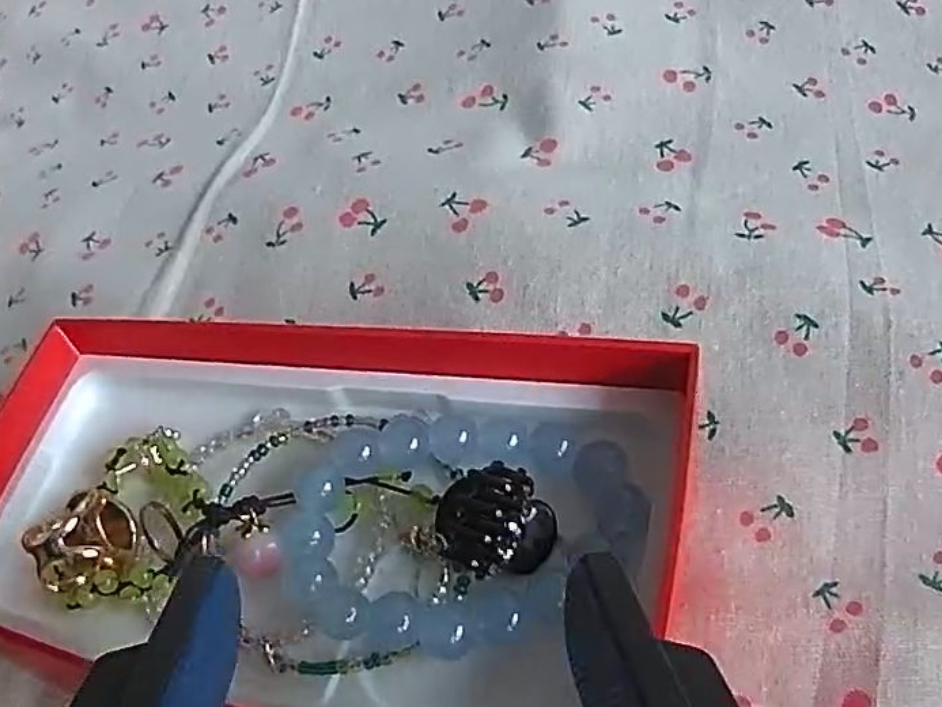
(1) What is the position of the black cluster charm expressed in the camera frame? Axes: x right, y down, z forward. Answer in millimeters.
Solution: [17, 31, 161]
